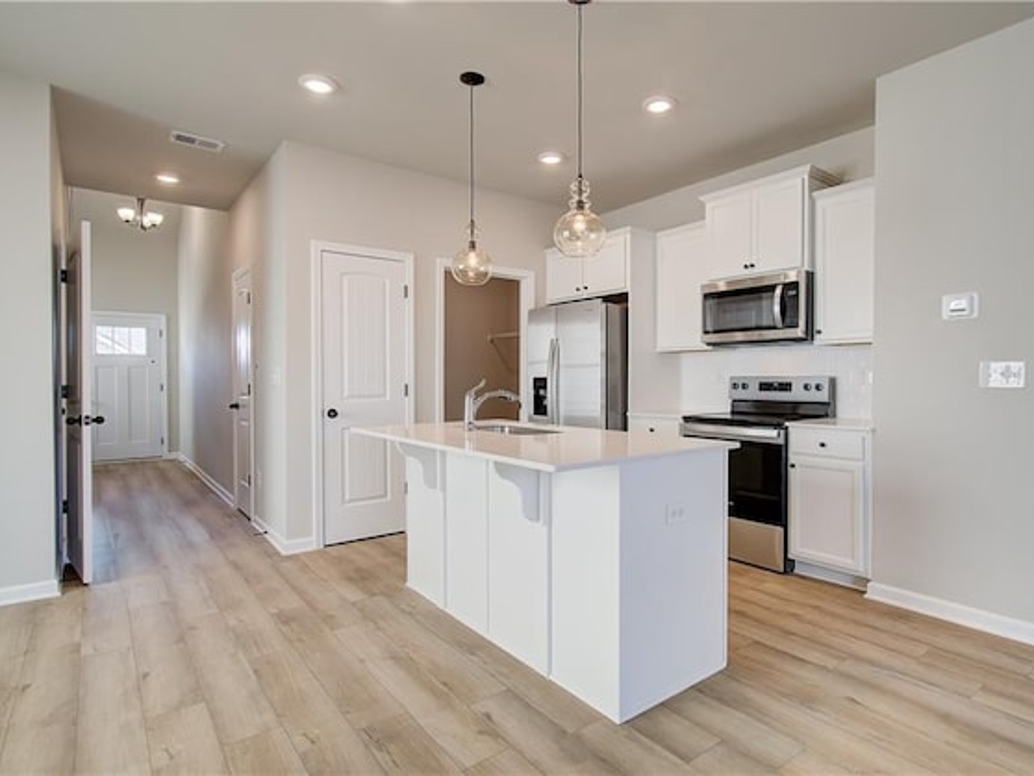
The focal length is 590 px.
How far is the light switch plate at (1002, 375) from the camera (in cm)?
268.8
